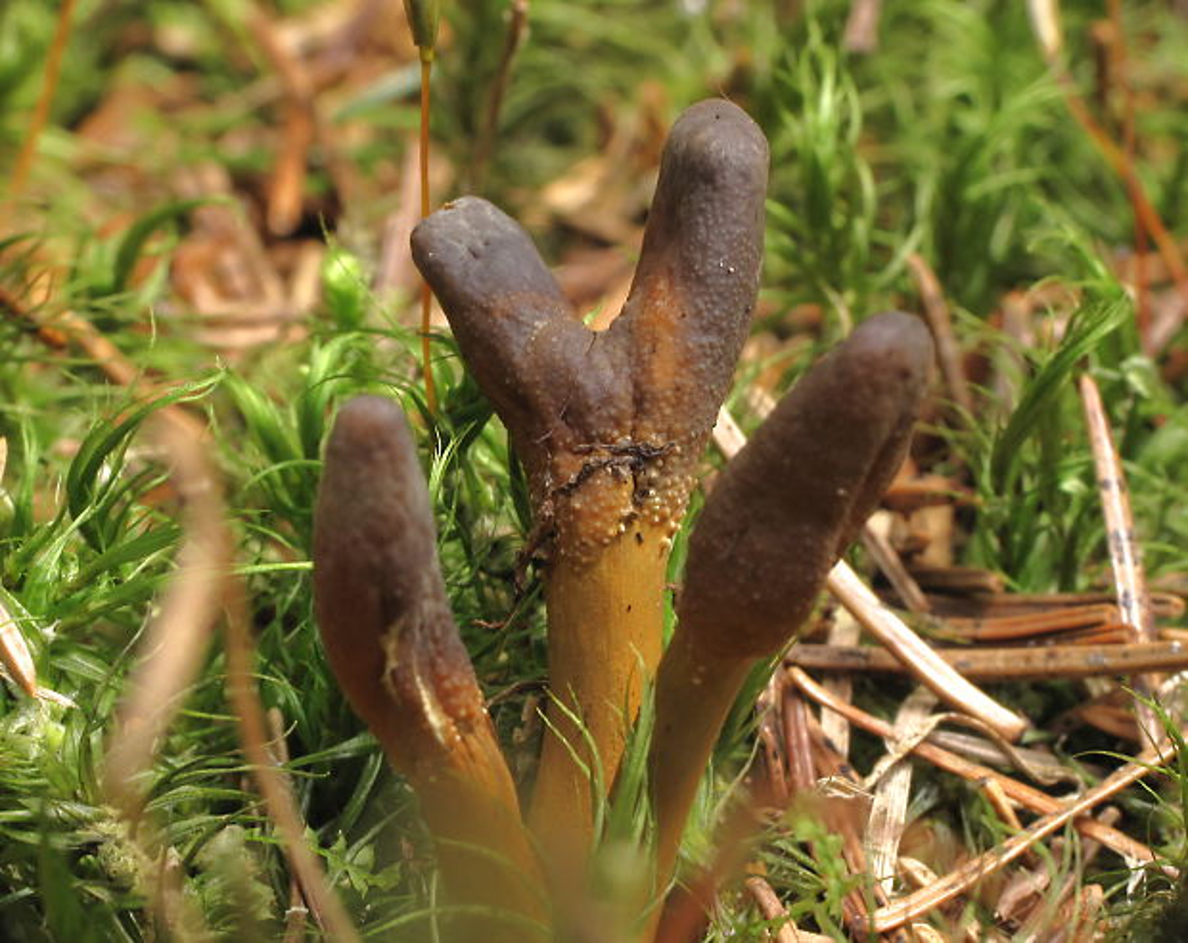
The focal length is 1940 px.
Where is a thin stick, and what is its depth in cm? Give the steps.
Position in the image: (974, 771)
Edges: (790, 675), (1154, 859)
Size in pixels = sqrt((1154 - 790)^2 + (859 - 675)^2) = 408 px
Real size: about 2.5 cm
Depth = focal length * real size / size in pixels = 1940 * 2.5 / 408 = 11.9 cm
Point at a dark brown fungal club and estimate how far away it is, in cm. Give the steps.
Position in the image: (608, 411)
Edges: (562, 830), (694, 106)
Size in pixels = sqrt((694 - 562)^2 + (830 - 106)^2) = 736 px
Real size: about 3.9 cm
Depth = focal length * real size / size in pixels = 1940 * 3.9 / 736 = 10.3 cm
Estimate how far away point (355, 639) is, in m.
0.093
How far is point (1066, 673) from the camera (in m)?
0.123
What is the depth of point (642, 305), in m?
0.105
